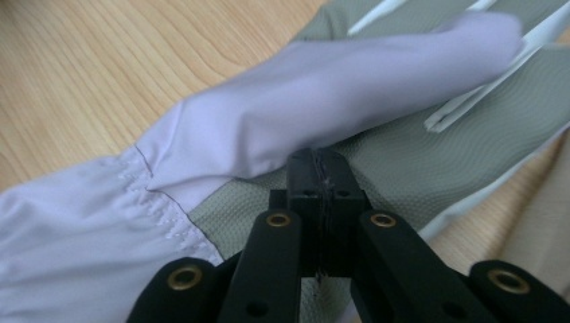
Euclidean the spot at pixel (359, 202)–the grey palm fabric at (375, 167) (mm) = 39
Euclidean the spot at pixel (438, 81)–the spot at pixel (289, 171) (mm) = 58
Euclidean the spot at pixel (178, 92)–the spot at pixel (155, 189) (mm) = 60
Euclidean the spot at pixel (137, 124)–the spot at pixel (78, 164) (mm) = 34
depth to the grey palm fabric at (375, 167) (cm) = 11.2
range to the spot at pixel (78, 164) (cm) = 14.4
